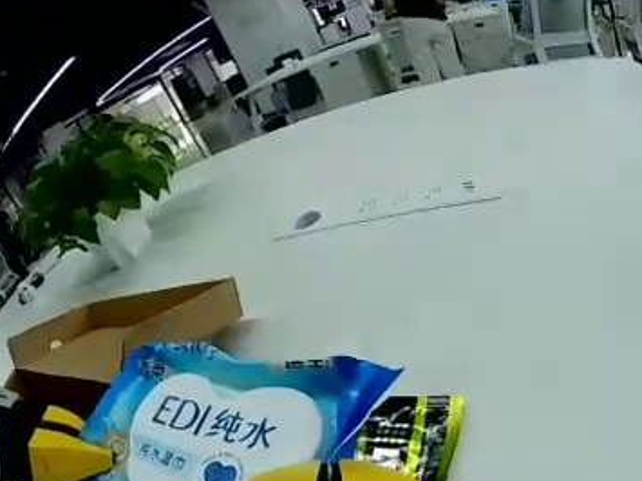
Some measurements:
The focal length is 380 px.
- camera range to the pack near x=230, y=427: 0.147 meters
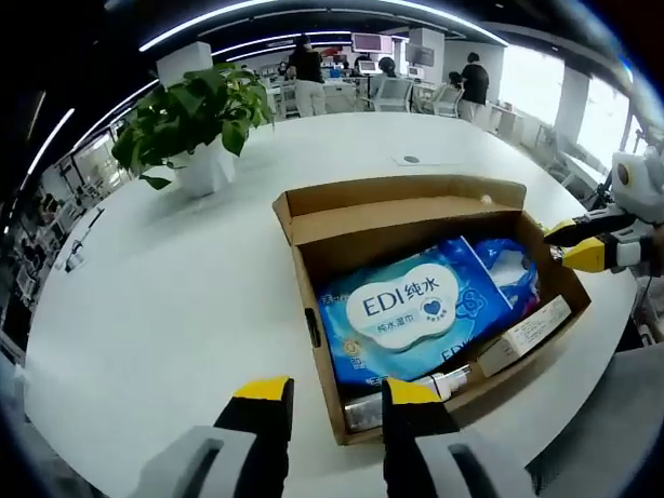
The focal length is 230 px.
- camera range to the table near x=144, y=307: 0.257 meters
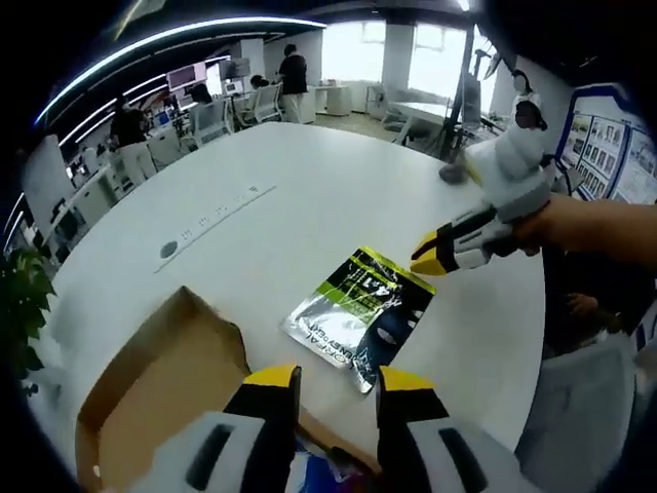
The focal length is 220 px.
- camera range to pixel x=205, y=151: 0.616 meters
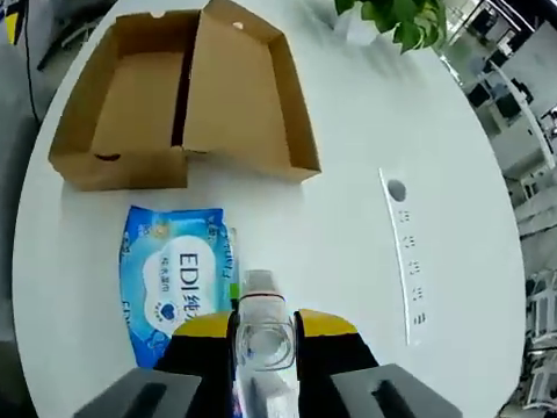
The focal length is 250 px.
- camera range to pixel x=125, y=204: 0.255 meters
